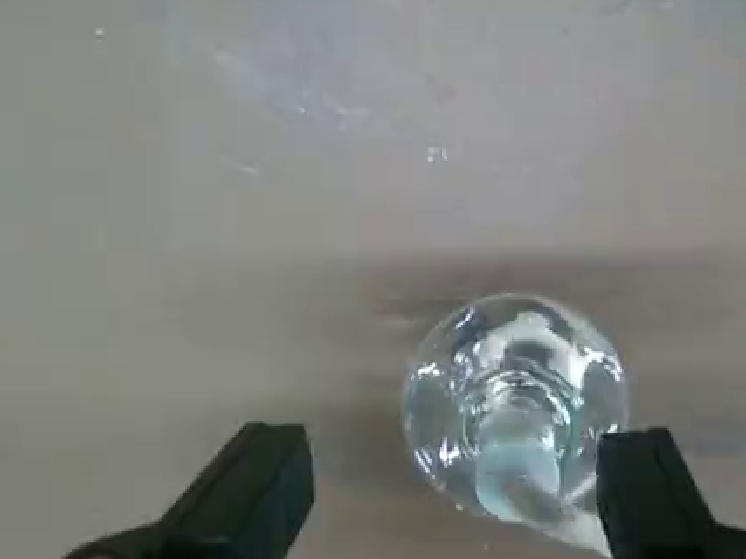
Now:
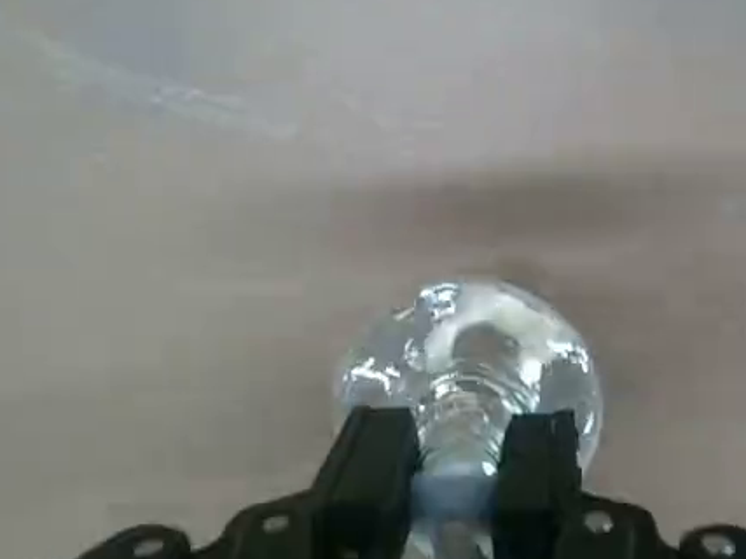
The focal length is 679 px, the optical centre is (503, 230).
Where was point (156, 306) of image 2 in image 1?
[296, 327]
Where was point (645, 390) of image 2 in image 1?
out of view
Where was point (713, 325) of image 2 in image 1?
out of view
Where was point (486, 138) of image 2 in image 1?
[648, 180]
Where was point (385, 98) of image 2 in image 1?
[552, 133]
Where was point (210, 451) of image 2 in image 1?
[330, 486]
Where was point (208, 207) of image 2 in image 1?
[364, 229]
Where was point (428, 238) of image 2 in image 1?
[582, 276]
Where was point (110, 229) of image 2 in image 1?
[262, 245]
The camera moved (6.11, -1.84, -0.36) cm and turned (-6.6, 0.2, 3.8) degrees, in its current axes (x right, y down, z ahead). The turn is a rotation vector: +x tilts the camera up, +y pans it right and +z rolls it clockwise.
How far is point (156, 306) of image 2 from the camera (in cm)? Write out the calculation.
Same point in image 1: (296, 327)
Lens distortion: small
Corrected for the turn = (296, 327) rotated by (6.6, -0.2, -3.8) degrees = (300, 262)
Disparity in x = 300 - 156 = 144 px
Pixels from centre = 300 - 503 = -203 px
Depth = (focal length × move right - pixels from centre × move ahead) / disparity = (679 × 6.11 - (-203) × (-0.36)) / 144 = (4148.69 - 73.08) / 144 = 4075.61 / 144 = 28.3 cm
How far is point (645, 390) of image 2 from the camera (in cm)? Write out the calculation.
Same point in image 1: out of view, so can't triangulate
Estimated depth ≈ 29.1 cm
